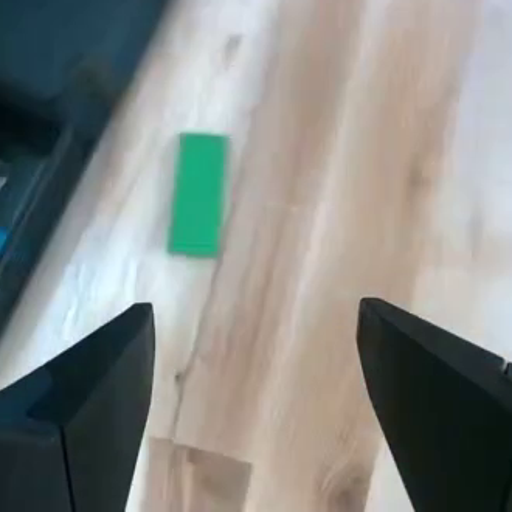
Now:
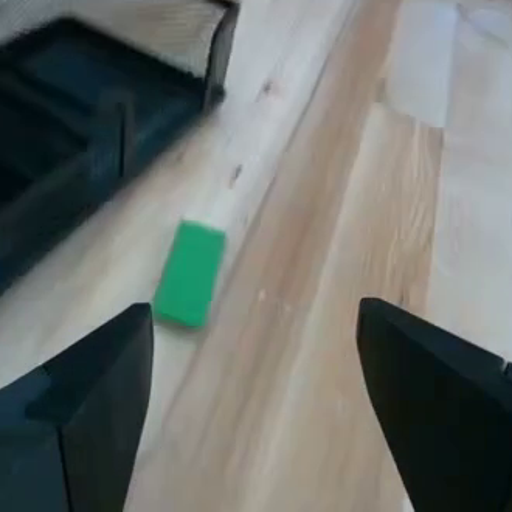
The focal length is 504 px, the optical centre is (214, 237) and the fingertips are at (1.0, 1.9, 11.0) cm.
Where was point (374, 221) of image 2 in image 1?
[389, 73]
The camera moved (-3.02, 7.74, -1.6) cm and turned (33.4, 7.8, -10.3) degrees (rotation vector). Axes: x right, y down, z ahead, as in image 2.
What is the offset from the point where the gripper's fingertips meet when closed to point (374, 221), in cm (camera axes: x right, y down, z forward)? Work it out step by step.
Same point in image 1: (389, 73)
Lens distortion: small
With the camera's turn undone = (389, 73) rotated by (-33.4, -7.8, 10.3) degrees = (313, 402)
Parallax in y = 402 - 221 = 181 px
Pixels from centre = 402 - 237 = 165 px
Depth = (focal length * move down - pixels from centre * move ahead) / parallax = (504 * 7.74 - 165 * (-1.6)) / 181 = (3900.96 - (-264)) / 181 = 4164.96 / 181 = 23.0 cm
Right of the camera = (x - centre x) * depth / focal length = (374 - 214) * 23.0 / 504 = 7.3 cm
Down from the camera = (y - centre y) * depth / focal length = (221 - 237) * 23.0 / 504 = -0.7 cm
From the fingertips = (right, down, depth) - fingertips = (7.3, -0.7, 23.0) - (1.0, 1.9, 11.0) = (6.3, -2.6, 12.0) cm
If I closed now, would that point be between the fingertips? no
